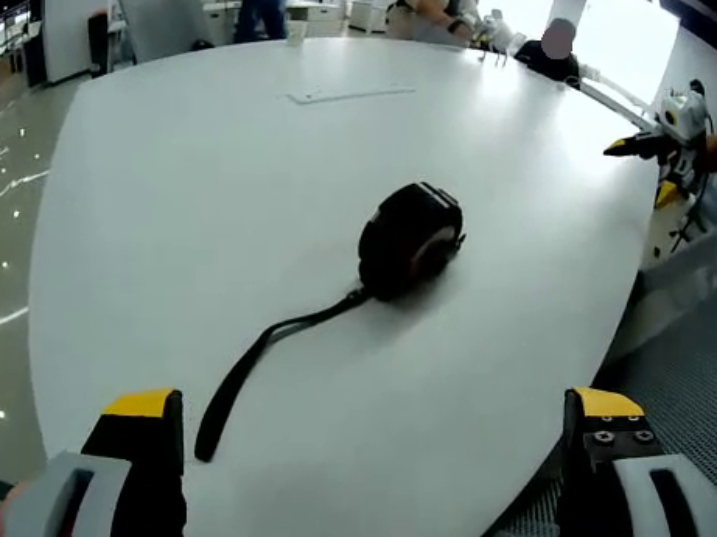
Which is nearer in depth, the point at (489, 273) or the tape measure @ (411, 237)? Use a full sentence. Of the tape measure @ (411, 237) and the point at (489, 273), the one nearer the lens is the tape measure @ (411, 237).
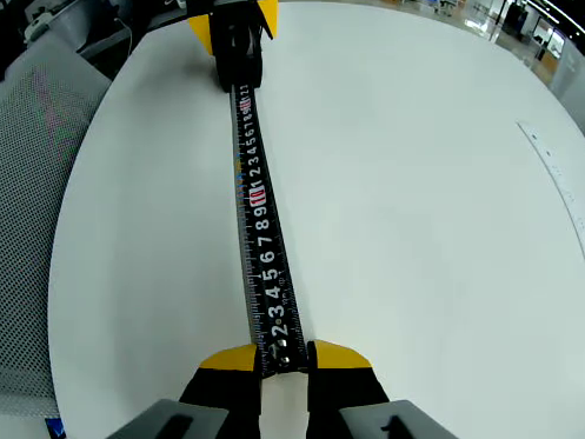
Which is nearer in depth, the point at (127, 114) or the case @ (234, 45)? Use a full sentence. Of the case @ (234, 45) and the point at (127, 114), the one nearer the lens is the case @ (234, 45).
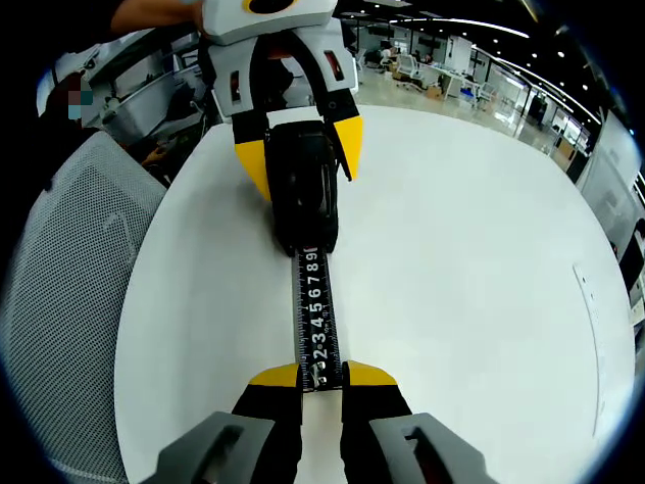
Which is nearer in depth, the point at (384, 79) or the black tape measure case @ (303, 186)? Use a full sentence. Of the black tape measure case @ (303, 186) and the point at (384, 79), the one nearer the lens is the black tape measure case @ (303, 186).
